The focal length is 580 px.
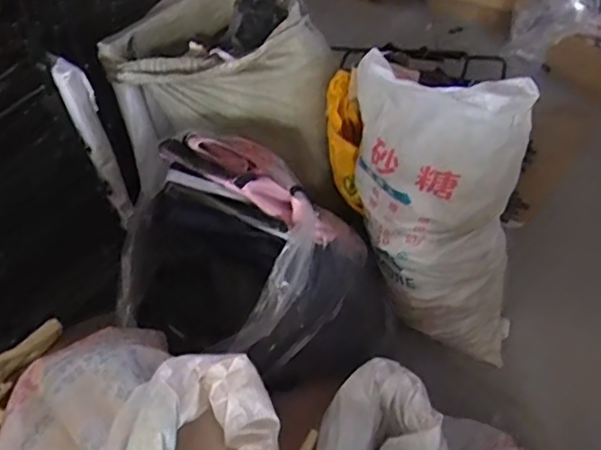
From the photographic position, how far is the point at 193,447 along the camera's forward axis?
3.479ft

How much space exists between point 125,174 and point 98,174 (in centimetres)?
14.1

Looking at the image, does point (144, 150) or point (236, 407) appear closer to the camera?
point (236, 407)

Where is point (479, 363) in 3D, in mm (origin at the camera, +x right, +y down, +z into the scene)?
(629, 484, 2017)

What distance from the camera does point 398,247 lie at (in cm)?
167.3

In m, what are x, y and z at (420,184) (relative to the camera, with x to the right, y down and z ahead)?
(0.319, -0.106, 1.532)

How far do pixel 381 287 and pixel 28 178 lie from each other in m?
1.103

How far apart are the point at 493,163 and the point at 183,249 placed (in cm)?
80.8

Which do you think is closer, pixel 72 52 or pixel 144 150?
pixel 72 52

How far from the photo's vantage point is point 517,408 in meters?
1.966

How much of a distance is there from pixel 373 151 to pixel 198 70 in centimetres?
54.2

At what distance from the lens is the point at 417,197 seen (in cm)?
155.7

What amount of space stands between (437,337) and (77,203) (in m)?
1.238

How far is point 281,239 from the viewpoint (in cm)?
131.9

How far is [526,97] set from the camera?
1569 millimetres

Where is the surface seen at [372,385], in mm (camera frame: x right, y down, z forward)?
(156, 349, 1253)

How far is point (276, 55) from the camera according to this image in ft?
5.803

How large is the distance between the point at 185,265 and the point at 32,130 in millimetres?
518

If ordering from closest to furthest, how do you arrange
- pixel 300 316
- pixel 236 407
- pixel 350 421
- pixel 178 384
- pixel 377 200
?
1. pixel 178 384
2. pixel 236 407
3. pixel 350 421
4. pixel 300 316
5. pixel 377 200

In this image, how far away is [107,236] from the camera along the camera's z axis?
170.4cm

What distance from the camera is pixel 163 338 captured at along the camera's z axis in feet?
4.257

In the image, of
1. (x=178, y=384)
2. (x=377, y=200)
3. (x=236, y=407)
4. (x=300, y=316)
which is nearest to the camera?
(x=178, y=384)

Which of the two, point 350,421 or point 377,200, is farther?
point 377,200
